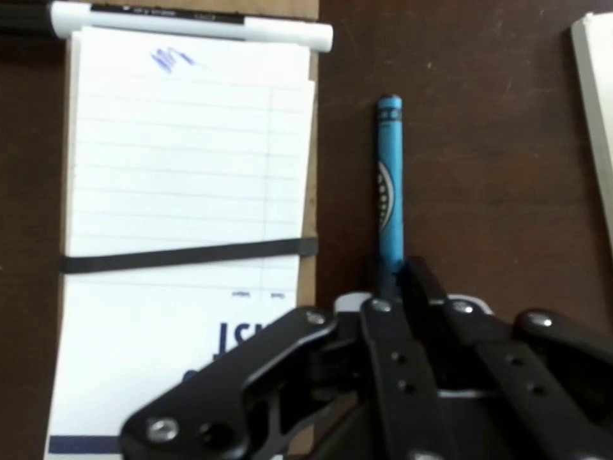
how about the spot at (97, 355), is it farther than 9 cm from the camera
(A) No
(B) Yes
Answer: B
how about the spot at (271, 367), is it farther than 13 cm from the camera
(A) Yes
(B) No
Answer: B
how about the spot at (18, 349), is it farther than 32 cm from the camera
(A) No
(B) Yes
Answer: A
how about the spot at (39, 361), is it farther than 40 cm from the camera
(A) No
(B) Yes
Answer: A
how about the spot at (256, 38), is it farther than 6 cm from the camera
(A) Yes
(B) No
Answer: A
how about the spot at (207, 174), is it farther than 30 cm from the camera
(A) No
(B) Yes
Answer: A
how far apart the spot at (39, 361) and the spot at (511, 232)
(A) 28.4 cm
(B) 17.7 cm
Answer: B
